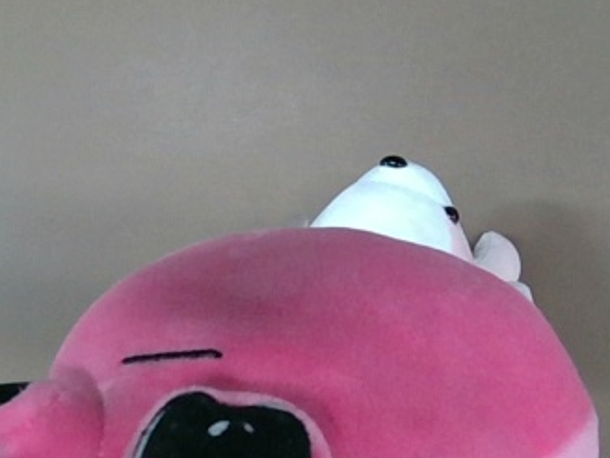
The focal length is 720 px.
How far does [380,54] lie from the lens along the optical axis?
0.551 metres

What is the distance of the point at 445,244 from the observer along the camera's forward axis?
0.389 metres

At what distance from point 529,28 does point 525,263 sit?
0.158 m

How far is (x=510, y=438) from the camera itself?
18.5cm

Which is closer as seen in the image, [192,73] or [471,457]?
[471,457]

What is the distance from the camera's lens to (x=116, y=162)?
0.675m

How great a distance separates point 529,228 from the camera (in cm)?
50.3

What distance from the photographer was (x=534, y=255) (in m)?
0.502

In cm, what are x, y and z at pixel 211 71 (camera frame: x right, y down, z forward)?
(-8.0, -13.3, 62.2)

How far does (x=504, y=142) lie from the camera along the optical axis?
1.674ft

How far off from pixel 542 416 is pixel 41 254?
2.070ft

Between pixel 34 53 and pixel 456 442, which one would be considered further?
pixel 34 53

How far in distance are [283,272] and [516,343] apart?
0.067 meters

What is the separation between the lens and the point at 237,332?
0.616 ft

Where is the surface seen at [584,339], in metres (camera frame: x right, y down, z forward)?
(0.188, 0.075, 0.488)

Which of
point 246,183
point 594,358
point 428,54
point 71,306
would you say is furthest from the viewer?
point 71,306

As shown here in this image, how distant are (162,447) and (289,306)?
0.186ft

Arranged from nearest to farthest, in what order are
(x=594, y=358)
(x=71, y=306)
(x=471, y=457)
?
(x=471, y=457), (x=594, y=358), (x=71, y=306)

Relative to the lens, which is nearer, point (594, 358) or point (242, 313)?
point (242, 313)

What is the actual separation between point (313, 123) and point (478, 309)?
15.53 inches

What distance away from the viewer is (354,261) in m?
0.206

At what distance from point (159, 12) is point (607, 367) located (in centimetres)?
46.5

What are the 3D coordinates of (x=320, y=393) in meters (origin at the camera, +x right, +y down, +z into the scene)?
(0.004, 0.041, 0.178)
